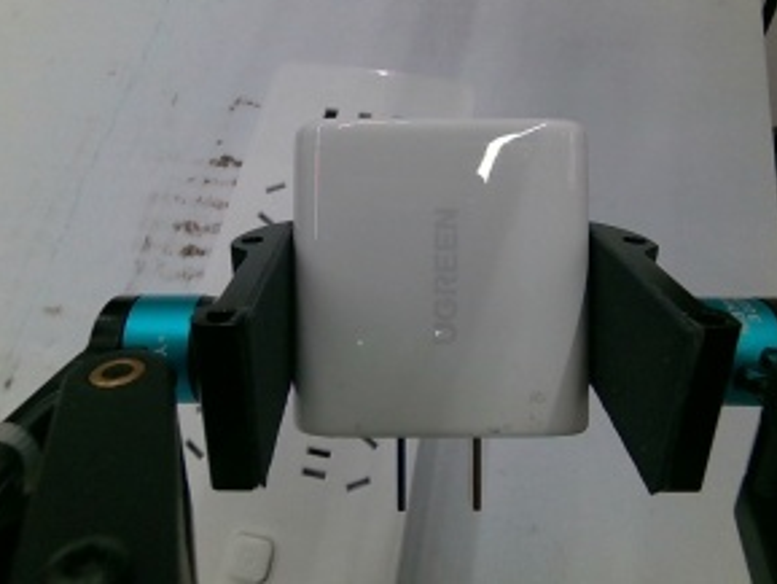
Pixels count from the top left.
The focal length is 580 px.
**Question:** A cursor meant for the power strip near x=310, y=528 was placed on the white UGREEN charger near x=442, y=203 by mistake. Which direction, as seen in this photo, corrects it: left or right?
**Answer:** left

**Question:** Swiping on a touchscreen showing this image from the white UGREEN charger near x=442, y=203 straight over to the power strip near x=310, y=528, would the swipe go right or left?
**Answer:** left

